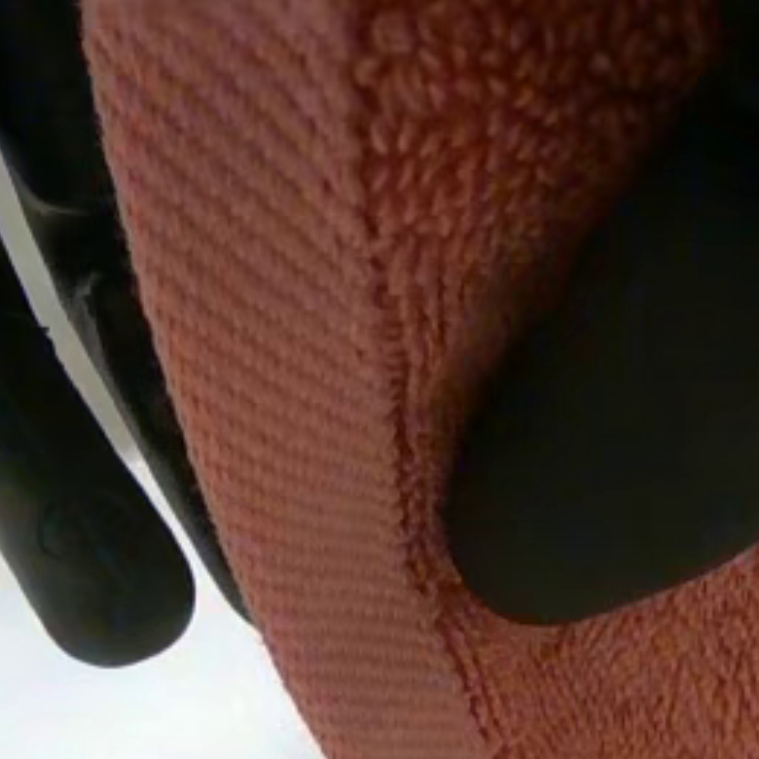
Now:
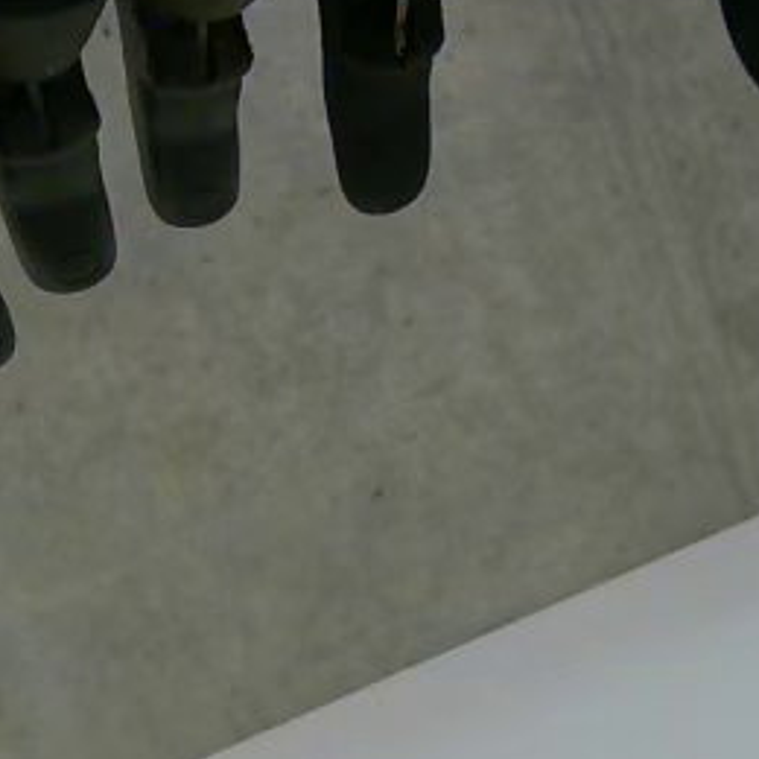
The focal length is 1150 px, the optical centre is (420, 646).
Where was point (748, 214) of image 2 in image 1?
out of view
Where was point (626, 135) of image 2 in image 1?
out of view
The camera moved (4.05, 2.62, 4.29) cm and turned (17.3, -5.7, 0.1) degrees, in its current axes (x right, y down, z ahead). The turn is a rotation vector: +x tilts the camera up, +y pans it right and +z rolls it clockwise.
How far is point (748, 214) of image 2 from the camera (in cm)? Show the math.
Same point in image 1: out of view, so can't triangulate
Depth ~ 64.8 cm
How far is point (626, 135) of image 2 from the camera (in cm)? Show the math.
Same point in image 1: out of view, so can't triangulate
Depth ~ 63.0 cm
